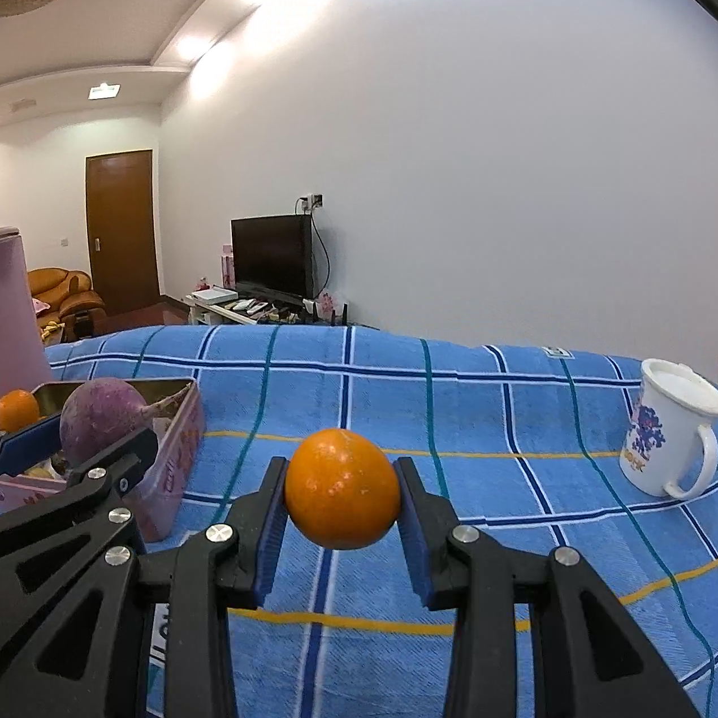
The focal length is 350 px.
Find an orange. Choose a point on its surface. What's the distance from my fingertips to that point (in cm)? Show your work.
Where the fingertips would meet: pixel (341, 473), depth: about 12.9 cm
Orange: pixel (342, 492), depth: about 9.3 cm
Forward = object depth - fingertip depth = 9.3 - 12.9 = -3.6 cm
Right of the fingertips: about 0.0 cm
Down from the fingertips: about -0.5 cm
Distance = sqrt(forward^2 + right^2 + down^2) = sqrt((-3.6)^2 + 0.0^2 + (-0.5)^2) = 3.6 cm
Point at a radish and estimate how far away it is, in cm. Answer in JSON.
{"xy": [103, 410], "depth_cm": 12.8}
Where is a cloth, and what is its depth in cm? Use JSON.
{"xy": [487, 423], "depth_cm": 30.0}
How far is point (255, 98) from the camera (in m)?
1.78
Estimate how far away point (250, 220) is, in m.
1.91
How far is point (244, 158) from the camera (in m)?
2.04
